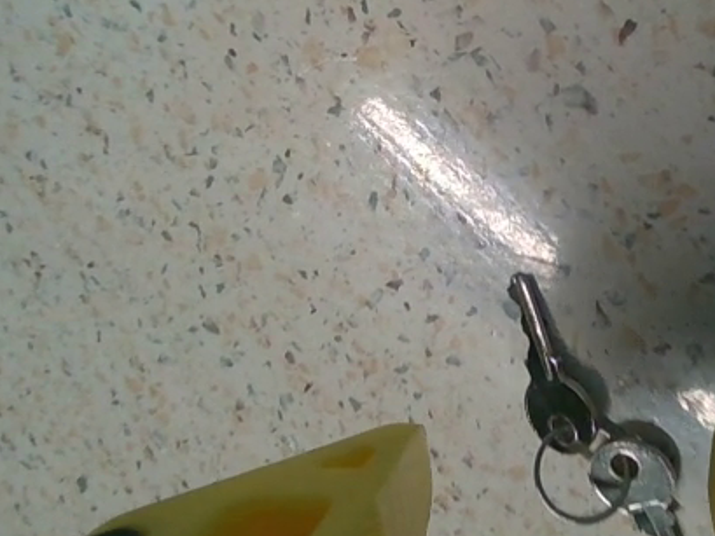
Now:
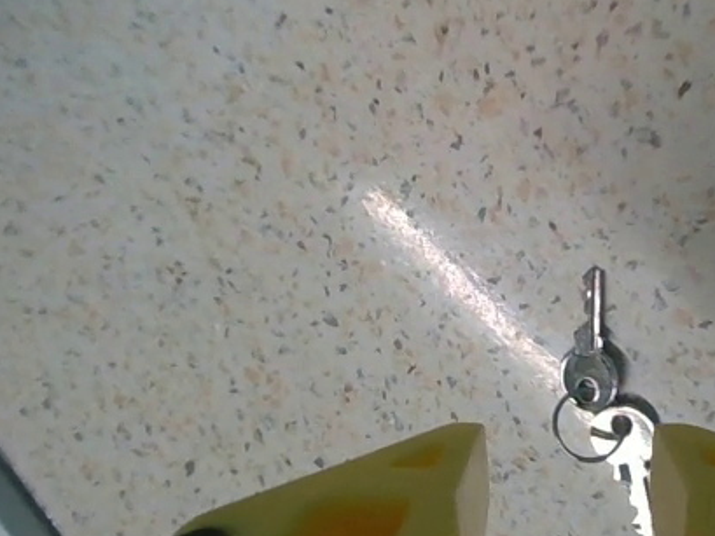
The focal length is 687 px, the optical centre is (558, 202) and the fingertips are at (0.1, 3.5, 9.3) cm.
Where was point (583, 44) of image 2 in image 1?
out of view
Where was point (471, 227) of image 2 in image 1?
[361, 218]
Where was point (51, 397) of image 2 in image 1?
out of view
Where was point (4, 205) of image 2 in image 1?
out of view
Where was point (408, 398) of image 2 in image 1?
[307, 421]
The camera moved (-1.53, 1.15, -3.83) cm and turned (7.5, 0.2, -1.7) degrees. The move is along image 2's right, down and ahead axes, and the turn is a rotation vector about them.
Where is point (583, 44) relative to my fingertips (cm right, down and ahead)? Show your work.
In image 1: out of view, so can't triangulate
Depth ~ 14.4 cm
Right of the camera = (x - centre x) * depth / focal length = (583 - 558) * 14.4 / 687 = 0.5 cm
Down from the camera = (y - centre y) * depth / focal length = (44 - 202) * 14.4 / 687 = -3.3 cm
From the fingertips = (right, down, depth) - fingertips = (0.5, -3.3, 14.4) - (0.1, 3.5, 9.3) = (0.4, -6.8, 5.1) cm
Between the fingers? no
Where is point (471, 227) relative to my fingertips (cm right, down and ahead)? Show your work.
In image 1: (361, 218)
Lens distortion: small
Without the rotation = (361, 218) rotated by (-7.5, -0.2, 1.7) degrees = (354, 303)
Parallax in x = 354 - 471 = -117 px
Pixels from centre = 354 - 558 = -204 px
Depth = (focal length * move right - pixels from centre * move ahead) / parallax = (687 * (-1.53) - (-204) * (-3.83)) / (-117) = (-1051.11 - 781.32) / (-117) = -1832.43 / (-117) = 15.7 cm
Right of the camera = (x - centre x) * depth / focal length = (471 - 558) * 15.7 / 687 = -2.0 cm
Down from the camera = (y - centre y) * depth / focal length = (227 - 202) * 15.7 / 687 = 0.6 cm
From the fingertips = (right, down, depth) - fingertips = (-2.0, 0.6, 15.7) - (0.1, 3.5, 9.3) = (-2.1, -2.9, 6.4) cm
Between the fingers? no
